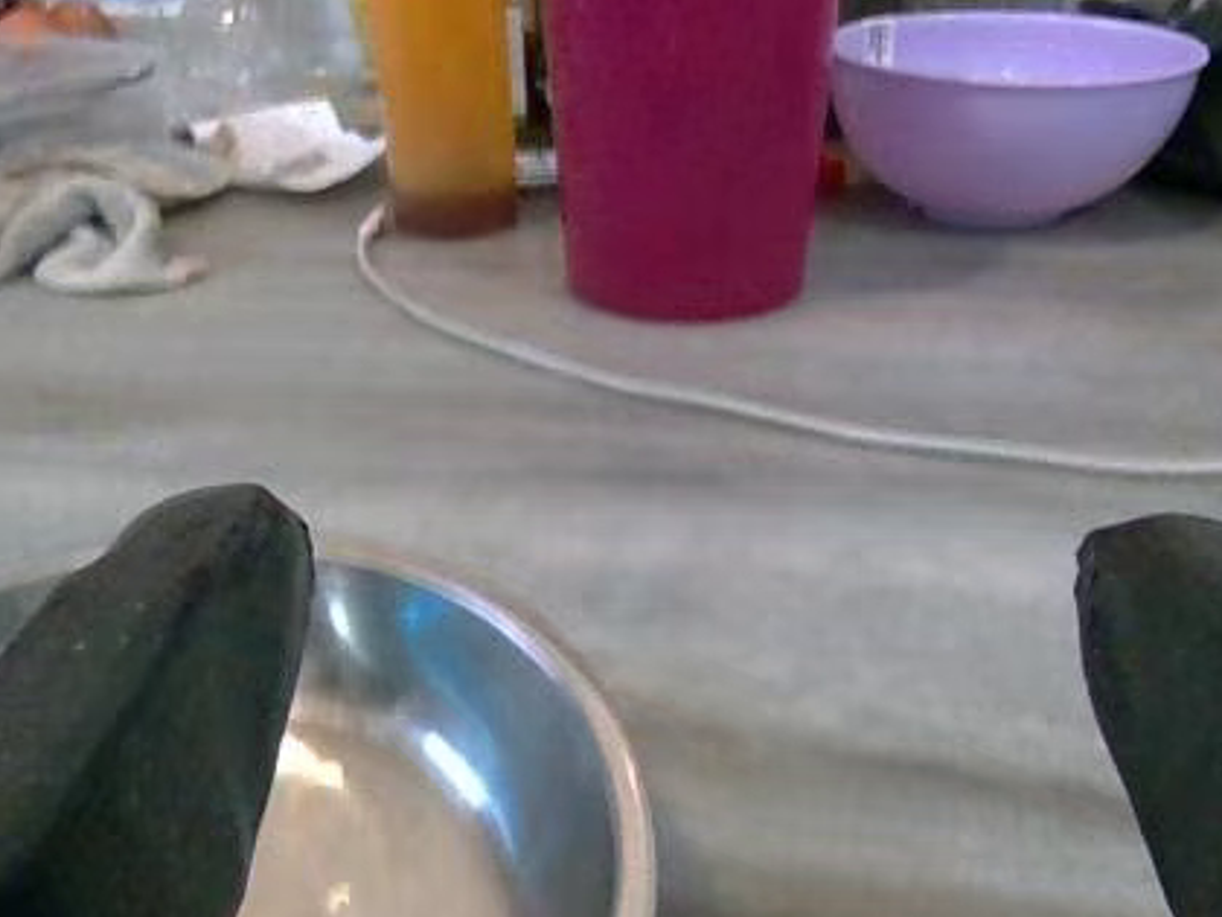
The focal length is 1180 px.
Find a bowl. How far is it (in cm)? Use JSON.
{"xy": [999, 117], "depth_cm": 40.3}
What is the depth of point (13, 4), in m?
0.612
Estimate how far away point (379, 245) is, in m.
0.459
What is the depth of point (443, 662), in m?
0.196
